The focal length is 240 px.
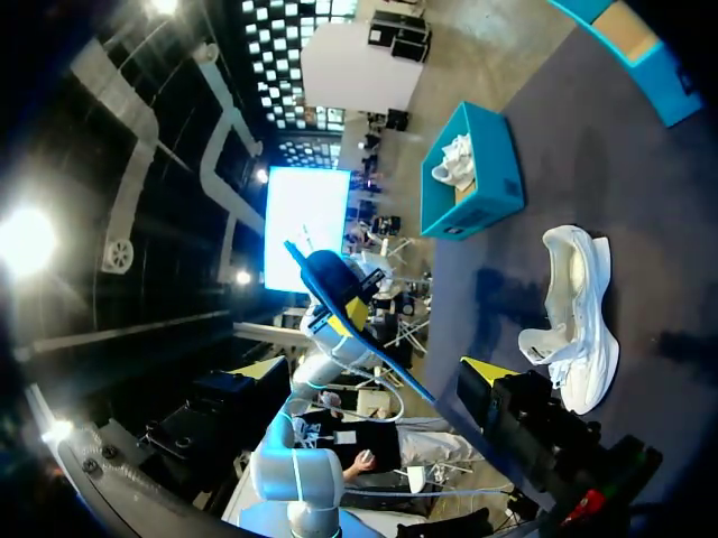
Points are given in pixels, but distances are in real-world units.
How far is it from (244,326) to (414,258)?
4.895m

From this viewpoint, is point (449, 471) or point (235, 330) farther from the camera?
point (235, 330)

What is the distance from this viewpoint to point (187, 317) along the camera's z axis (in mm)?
4040

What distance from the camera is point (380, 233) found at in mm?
4995

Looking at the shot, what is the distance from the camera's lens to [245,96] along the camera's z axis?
4.155 meters

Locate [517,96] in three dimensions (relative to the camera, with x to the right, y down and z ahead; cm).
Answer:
(38.7, -48.4, 41.1)

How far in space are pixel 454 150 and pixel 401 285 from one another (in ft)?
9.086

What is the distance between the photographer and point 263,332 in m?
5.778

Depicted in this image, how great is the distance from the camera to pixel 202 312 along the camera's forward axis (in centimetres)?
449.4

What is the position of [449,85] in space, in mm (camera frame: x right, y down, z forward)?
(1091, -2783, 2500)

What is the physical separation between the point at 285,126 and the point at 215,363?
688.1 cm

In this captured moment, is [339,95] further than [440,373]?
Yes

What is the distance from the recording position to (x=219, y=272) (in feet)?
16.409

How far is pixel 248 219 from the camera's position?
5.885 meters

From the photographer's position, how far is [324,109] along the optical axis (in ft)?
17.179

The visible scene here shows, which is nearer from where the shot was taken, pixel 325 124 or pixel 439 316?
pixel 439 316

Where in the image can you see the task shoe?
(578, 315)

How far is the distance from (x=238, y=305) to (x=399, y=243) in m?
4.732
